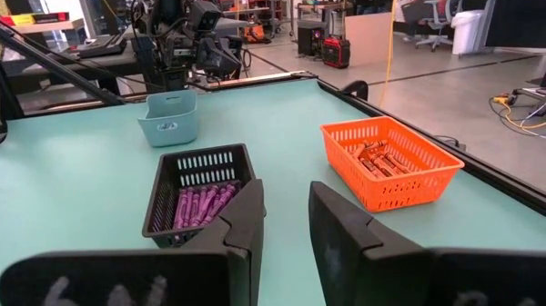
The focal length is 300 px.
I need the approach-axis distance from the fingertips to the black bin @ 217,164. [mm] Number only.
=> 272
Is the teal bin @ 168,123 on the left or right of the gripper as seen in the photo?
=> left
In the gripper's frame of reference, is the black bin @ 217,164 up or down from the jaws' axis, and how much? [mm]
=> down by 113
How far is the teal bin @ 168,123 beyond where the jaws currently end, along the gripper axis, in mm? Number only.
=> 400
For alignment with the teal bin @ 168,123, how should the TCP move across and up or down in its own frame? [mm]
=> left by 168 and down by 93
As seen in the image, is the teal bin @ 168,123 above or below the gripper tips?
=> above
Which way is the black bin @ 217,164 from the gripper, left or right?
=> left
